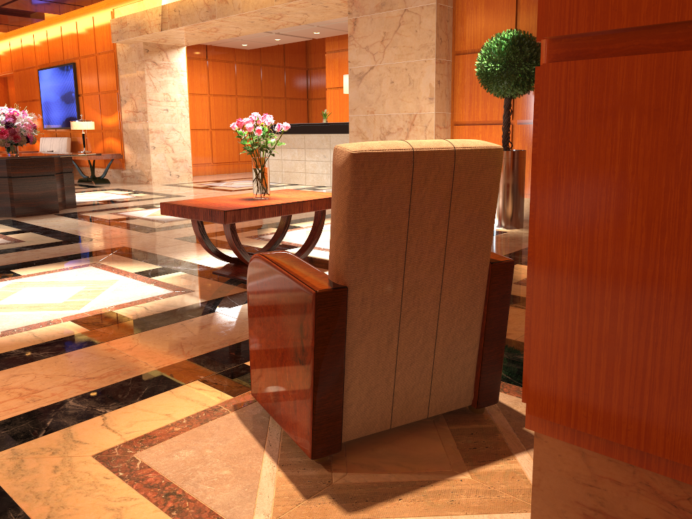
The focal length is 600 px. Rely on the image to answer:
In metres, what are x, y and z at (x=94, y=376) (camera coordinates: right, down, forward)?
(-1.05, 0.59, 2.50)

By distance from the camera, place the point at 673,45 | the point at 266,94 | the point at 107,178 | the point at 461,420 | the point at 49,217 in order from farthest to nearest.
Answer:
the point at 266,94
the point at 107,178
the point at 49,217
the point at 461,420
the point at 673,45

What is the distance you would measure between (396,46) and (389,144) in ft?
19.1

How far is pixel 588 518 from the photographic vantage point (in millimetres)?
1304

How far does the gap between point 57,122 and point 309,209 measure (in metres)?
12.4

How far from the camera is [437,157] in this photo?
67.0 inches

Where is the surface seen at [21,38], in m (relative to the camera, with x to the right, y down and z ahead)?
(-8.22, -4.99, 15.18)

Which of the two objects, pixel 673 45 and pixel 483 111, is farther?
pixel 483 111

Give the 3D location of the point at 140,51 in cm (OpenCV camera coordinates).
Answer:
(-398, -357, 1159)

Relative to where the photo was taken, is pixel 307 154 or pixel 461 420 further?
pixel 307 154

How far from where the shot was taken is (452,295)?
6.16ft

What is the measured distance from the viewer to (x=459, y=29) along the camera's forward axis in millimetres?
6868

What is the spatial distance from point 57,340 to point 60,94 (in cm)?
1283

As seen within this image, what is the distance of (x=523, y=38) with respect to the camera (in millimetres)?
5695

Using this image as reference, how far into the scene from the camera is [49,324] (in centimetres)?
318

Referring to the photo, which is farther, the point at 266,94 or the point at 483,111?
the point at 266,94

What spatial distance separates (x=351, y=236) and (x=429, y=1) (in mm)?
5791

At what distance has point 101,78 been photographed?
12665mm

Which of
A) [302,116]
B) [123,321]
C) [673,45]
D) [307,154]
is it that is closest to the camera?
[673,45]

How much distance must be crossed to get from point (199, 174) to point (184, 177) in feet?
5.34

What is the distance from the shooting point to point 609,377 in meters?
1.19

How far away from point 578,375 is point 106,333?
8.13 feet

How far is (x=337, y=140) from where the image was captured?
1058 centimetres
